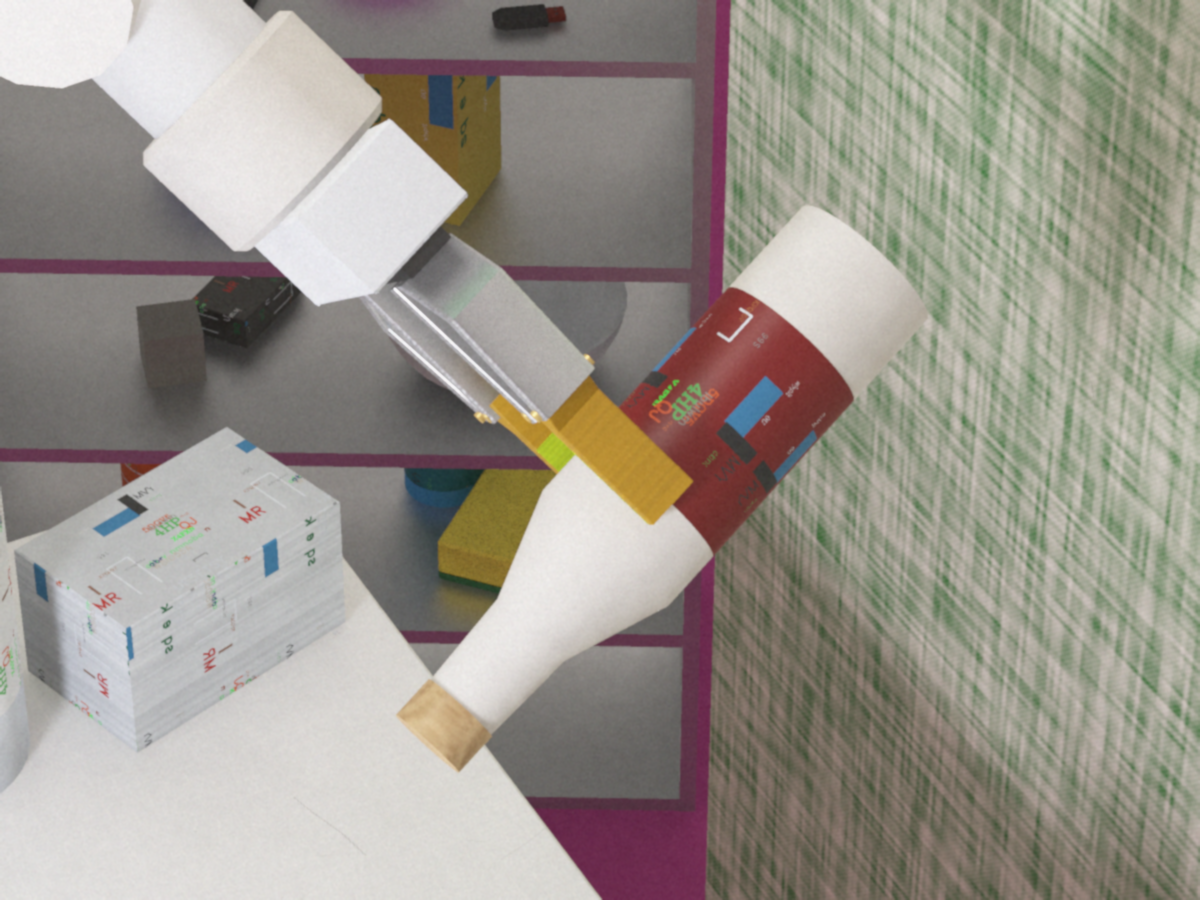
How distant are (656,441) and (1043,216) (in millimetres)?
342

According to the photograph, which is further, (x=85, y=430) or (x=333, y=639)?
(x=85, y=430)

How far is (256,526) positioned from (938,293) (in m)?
0.320

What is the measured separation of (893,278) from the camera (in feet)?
4.480

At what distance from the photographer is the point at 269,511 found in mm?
1700

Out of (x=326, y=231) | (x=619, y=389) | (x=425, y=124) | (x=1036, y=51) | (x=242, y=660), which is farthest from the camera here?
(x=619, y=389)

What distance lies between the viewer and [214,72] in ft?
4.317

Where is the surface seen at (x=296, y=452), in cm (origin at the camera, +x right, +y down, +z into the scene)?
(-20.8, 0.2, 267.7)

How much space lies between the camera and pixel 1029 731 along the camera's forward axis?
5.866 feet

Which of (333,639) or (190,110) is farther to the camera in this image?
(333,639)

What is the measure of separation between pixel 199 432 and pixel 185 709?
3.325ft

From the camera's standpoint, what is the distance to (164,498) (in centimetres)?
170.6

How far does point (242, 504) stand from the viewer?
1703mm

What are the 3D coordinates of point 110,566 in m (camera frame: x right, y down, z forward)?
(-0.209, 0.050, 1.671)

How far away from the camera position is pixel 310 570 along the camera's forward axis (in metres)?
1.713

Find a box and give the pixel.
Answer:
[181, 587]

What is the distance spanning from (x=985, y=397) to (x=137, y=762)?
0.404 m

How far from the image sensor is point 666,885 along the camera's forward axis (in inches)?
111.07
